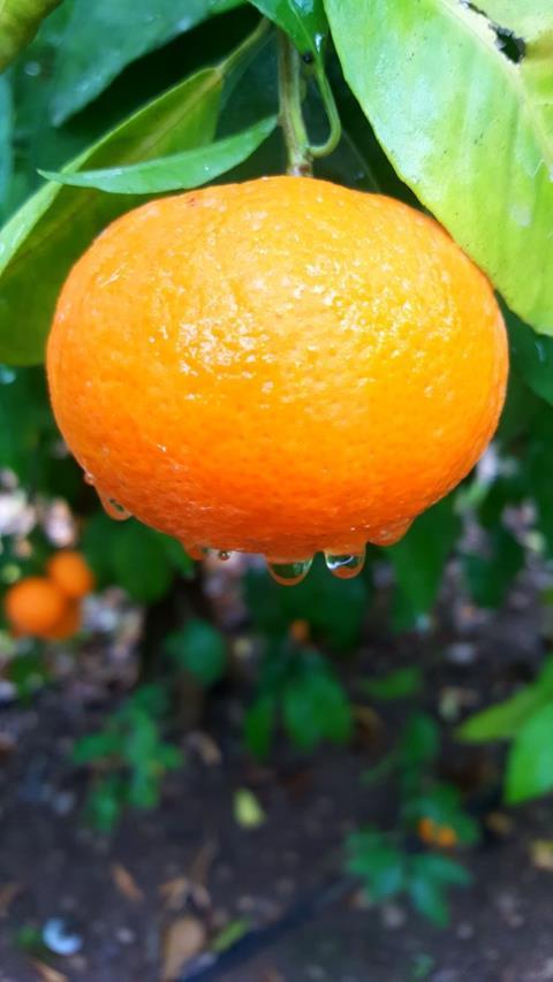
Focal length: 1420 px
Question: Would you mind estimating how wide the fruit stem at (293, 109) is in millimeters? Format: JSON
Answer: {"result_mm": 3}

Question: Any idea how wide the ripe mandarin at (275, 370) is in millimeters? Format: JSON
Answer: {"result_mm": 65}

